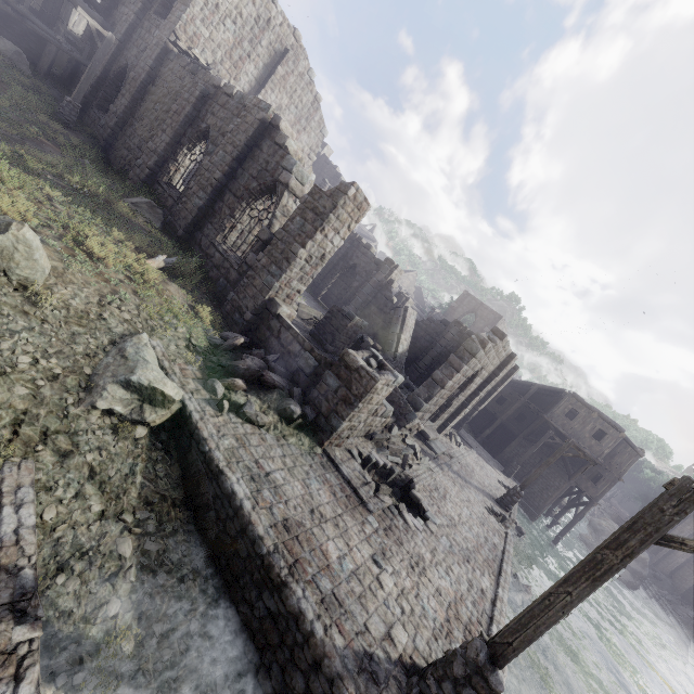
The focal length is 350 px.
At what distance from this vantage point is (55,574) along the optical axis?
4160 millimetres

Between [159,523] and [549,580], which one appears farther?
[549,580]

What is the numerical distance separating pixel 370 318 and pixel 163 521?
21.1m

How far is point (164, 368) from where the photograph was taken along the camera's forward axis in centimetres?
711

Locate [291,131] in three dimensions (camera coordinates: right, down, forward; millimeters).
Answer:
(-2091, -8059, 12992)

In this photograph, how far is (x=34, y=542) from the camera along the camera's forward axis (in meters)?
3.87

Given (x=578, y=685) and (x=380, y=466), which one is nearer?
(x=380, y=466)

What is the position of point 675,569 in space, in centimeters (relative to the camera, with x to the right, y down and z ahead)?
(4153, 2822, 4394)

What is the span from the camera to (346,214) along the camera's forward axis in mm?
10867

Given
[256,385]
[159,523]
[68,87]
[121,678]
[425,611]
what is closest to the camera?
[121,678]

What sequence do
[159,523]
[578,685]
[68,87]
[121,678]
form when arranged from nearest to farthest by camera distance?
1. [121,678]
2. [159,523]
3. [578,685]
4. [68,87]

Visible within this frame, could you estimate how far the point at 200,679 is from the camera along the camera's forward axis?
4582 mm

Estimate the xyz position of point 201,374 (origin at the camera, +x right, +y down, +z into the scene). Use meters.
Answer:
(-3.40, 0.64, 8.09)

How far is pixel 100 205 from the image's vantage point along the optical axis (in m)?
11.0

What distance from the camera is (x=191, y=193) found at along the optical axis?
13.7m

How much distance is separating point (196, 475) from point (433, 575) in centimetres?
587

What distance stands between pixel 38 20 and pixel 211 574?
2898cm

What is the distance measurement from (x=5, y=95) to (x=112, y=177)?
529 centimetres

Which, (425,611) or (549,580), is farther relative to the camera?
(549,580)

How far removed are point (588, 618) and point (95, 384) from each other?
27.3m

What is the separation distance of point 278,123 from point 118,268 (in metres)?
8.07

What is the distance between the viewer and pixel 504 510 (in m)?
17.6

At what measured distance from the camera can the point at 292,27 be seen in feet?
66.6
